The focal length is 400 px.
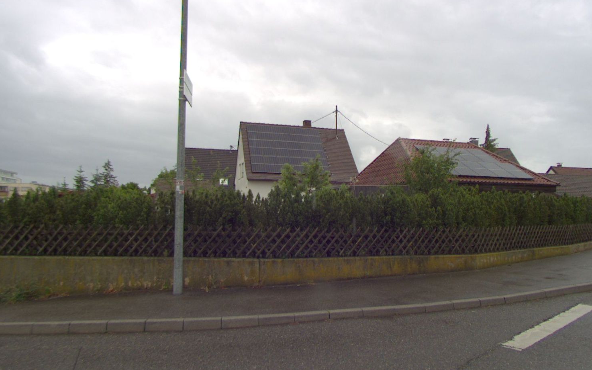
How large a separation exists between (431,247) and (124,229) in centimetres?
648

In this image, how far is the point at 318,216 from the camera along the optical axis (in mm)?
7981

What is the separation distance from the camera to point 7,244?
7.42m

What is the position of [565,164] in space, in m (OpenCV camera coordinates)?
(43.34, -3.09, 65.03)

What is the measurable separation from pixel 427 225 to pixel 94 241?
6.83m

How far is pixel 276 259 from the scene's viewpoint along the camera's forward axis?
24.4 ft

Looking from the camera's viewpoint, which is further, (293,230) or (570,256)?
(570,256)

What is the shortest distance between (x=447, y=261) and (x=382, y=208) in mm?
1867

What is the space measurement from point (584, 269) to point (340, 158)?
2491 centimetres

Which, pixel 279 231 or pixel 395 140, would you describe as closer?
pixel 279 231

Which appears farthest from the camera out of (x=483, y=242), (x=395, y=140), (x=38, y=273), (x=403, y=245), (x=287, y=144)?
(x=287, y=144)

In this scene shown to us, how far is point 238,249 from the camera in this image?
7.44 meters

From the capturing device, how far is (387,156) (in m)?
22.3

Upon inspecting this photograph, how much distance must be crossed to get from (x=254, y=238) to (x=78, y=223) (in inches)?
133

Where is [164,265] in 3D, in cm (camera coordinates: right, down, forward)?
(-242, 143, 728)

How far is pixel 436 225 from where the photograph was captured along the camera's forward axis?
9.04 m

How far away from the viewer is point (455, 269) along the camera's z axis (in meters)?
8.68

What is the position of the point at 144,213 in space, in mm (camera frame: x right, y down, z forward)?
(-2873, 510, 7486)

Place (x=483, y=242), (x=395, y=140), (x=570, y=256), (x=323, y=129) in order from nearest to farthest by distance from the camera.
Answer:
(x=483, y=242), (x=570, y=256), (x=395, y=140), (x=323, y=129)

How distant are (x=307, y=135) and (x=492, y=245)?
25098 millimetres

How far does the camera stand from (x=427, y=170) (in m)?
13.7

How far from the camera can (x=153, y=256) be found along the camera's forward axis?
730cm

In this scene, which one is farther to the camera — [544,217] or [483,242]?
[544,217]
